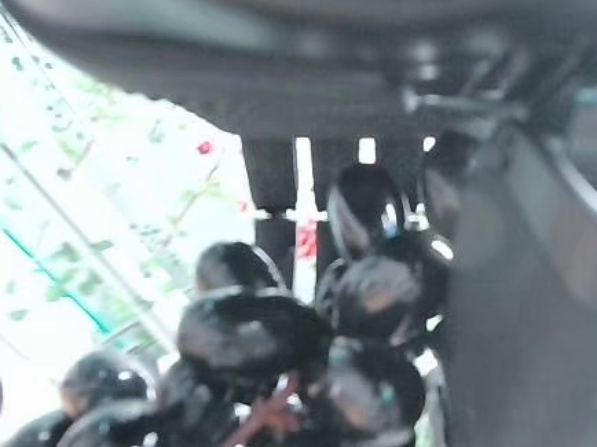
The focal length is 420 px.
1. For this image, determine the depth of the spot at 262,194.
approximately 13.4 cm
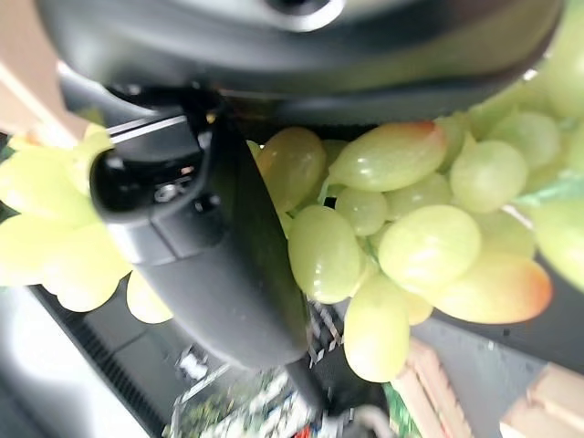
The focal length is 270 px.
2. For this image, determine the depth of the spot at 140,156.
approximately 6.0 cm
